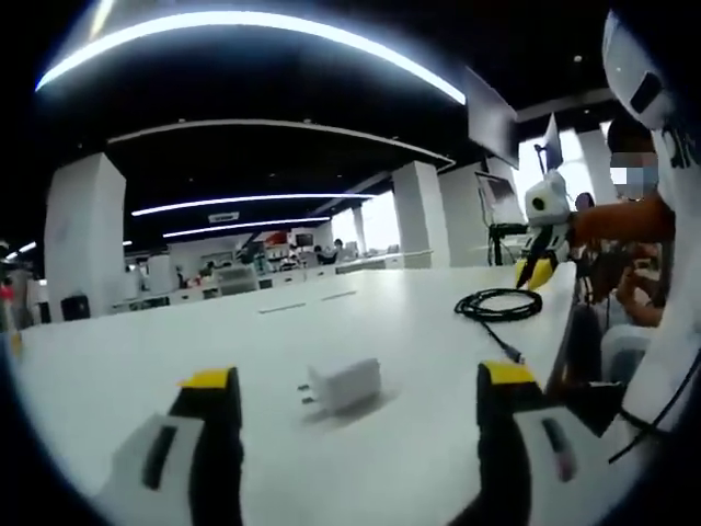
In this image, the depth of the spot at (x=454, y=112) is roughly 2.97 m.
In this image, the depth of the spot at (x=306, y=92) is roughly 2.24 m.
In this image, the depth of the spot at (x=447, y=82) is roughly 1.88 m.
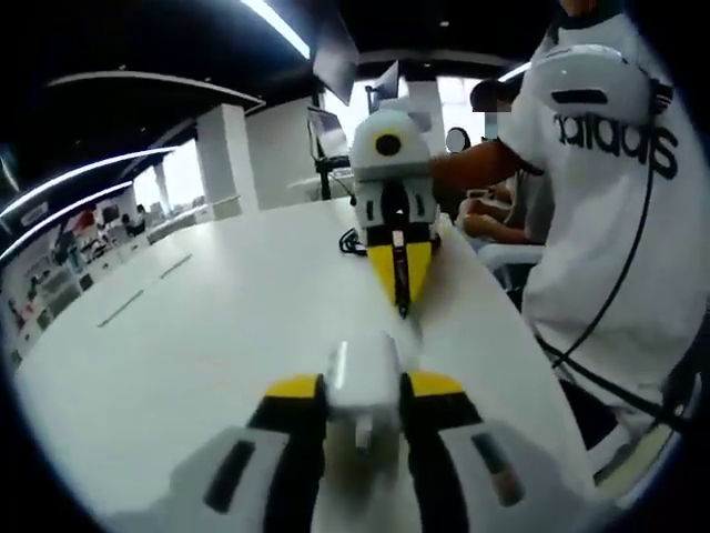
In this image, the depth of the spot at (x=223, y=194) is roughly 4.08 m.
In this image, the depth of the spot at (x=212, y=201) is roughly 4.17 m.
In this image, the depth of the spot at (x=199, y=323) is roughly 0.18 m.
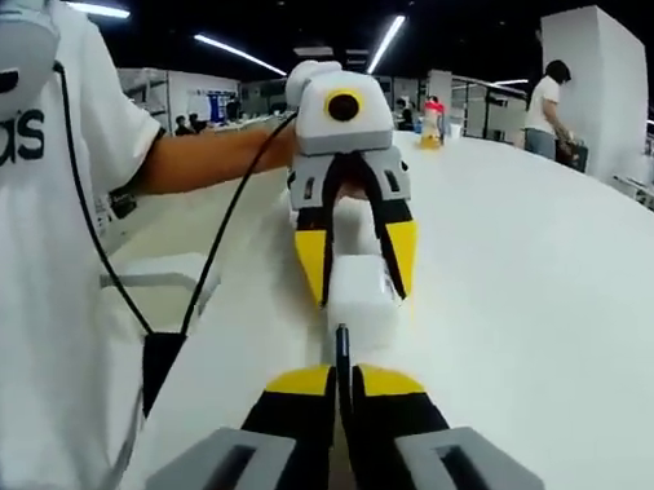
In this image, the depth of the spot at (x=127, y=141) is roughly 0.25 m.
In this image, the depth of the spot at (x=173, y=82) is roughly 4.28 m.
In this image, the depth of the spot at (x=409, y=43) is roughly 4.36 m.
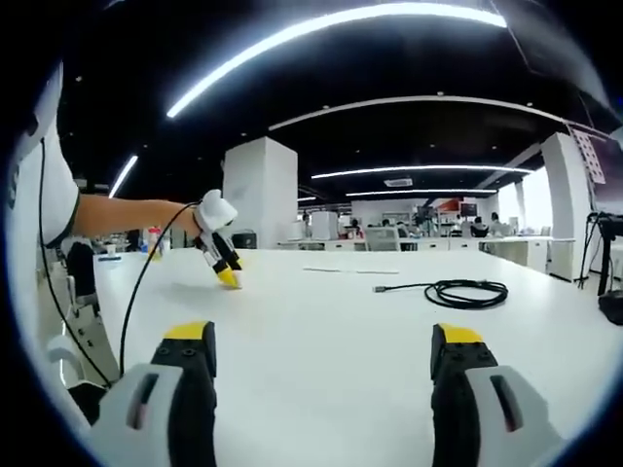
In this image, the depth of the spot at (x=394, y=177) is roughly 5.36 m.
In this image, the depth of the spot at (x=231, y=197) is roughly 3.64 m.
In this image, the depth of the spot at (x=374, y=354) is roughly 0.18 m.
